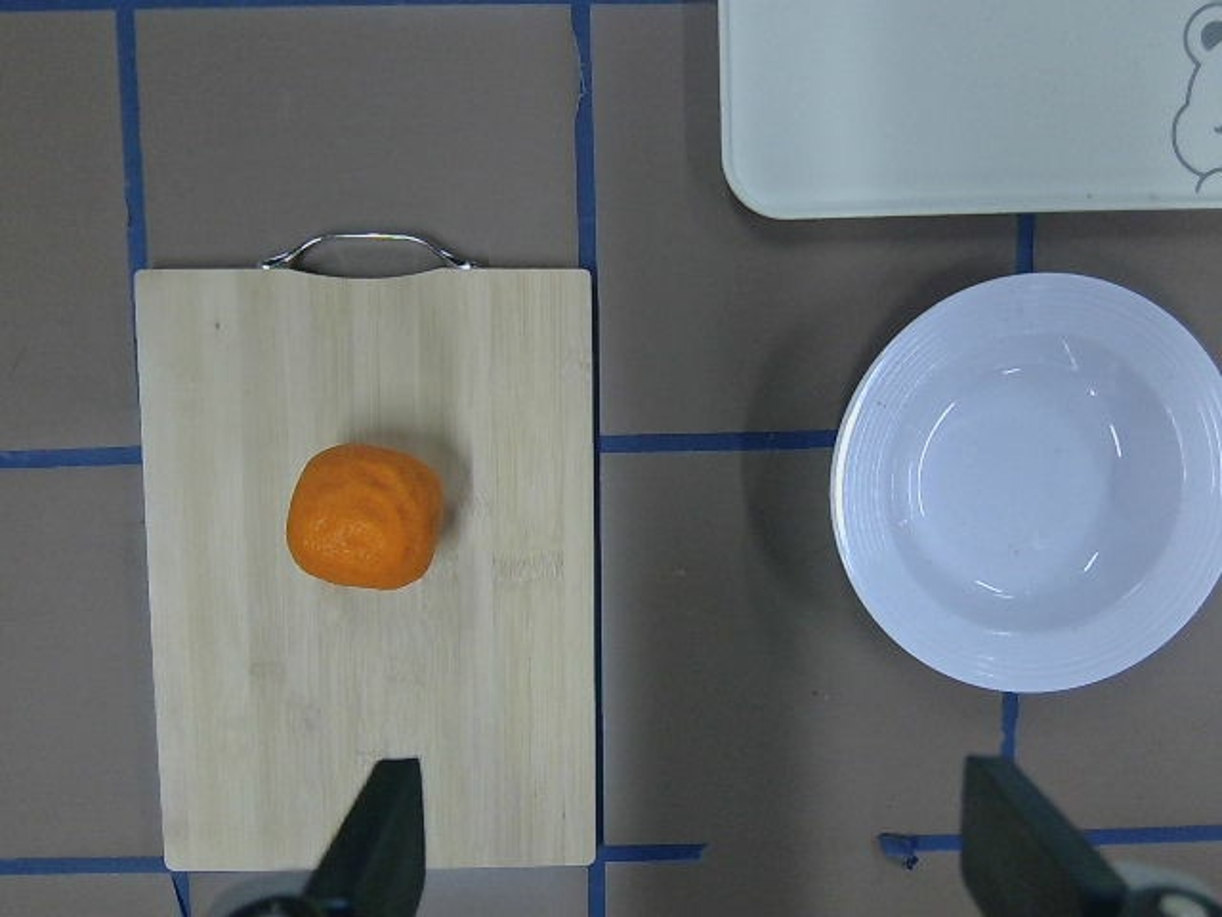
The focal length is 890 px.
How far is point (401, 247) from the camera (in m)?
0.487
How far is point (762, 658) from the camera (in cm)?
51.6
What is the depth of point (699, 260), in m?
0.491
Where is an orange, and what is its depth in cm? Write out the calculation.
Location: (365, 516)
Endpoints: (290, 502), (442, 532)
Apparent size = sqrt((442 - 290)^2 + (532 - 502)^2) = 155 px
Actual size: about 7.4 cm
Distance from the camera = focal length * actual size / apparent size = 890 * 7.4 / 155 = 42.5 cm
